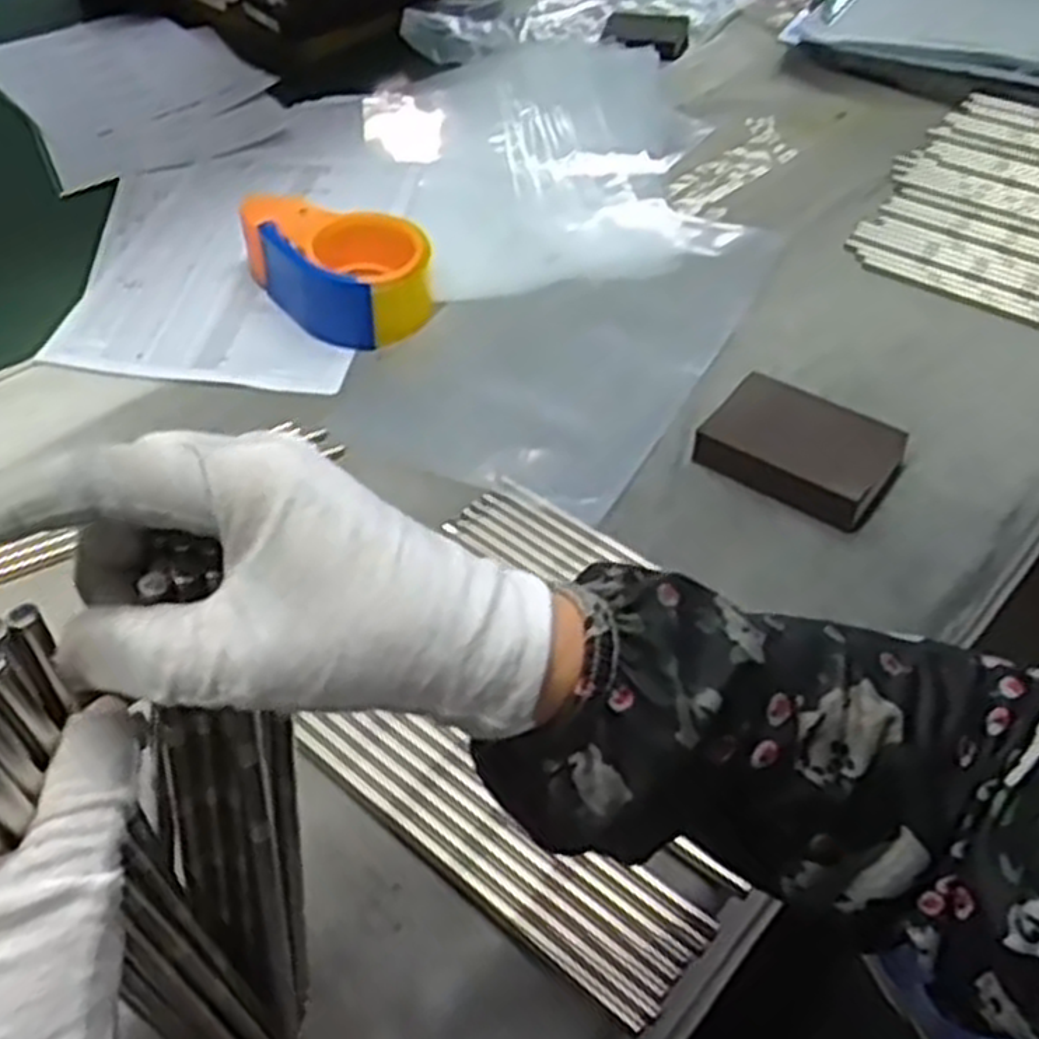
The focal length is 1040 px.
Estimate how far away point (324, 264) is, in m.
0.691
